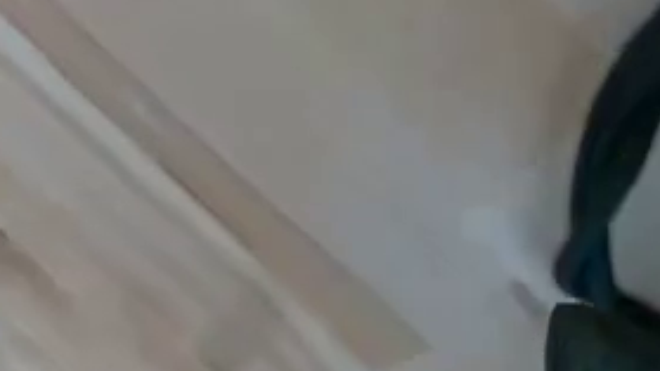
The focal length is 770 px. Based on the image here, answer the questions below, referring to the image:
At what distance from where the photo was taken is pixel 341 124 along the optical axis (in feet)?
0.621

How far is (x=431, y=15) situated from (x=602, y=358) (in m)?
0.102

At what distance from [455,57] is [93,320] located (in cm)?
11.8

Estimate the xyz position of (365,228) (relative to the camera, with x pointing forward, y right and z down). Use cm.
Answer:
(19.8, 0.8, 1.1)

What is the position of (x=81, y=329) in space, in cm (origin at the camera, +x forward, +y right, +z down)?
(20.8, -7.1, 4.1)

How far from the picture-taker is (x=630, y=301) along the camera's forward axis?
0.670ft

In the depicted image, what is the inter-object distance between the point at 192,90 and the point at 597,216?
0.335 feet

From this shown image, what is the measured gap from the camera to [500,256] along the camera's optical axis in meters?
0.201

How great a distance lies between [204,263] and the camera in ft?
0.661

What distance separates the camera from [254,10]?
180 millimetres

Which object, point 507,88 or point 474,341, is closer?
point 507,88

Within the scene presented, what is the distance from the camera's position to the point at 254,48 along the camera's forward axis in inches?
7.22

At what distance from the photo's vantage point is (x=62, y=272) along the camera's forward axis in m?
0.203

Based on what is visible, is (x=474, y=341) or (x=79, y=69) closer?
(x=79, y=69)

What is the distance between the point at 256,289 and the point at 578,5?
102 millimetres

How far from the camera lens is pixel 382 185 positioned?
195 mm

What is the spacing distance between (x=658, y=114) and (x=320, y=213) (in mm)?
80

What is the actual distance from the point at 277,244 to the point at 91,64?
0.066 meters

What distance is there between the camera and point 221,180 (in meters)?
0.194

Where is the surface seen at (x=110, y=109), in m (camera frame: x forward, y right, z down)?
(0.188, -0.056, -0.019)
